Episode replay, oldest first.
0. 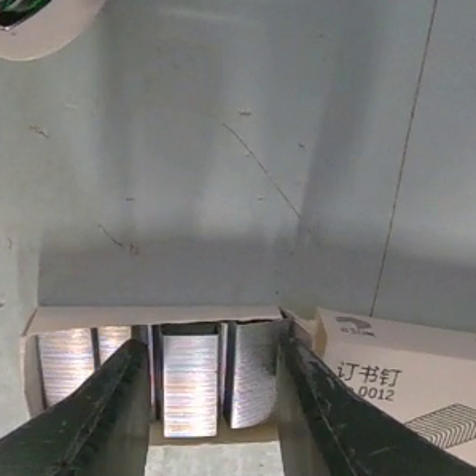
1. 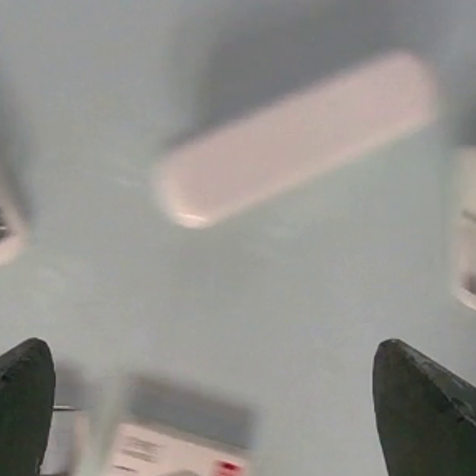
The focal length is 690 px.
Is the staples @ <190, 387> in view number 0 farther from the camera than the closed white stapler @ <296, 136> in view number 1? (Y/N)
N.
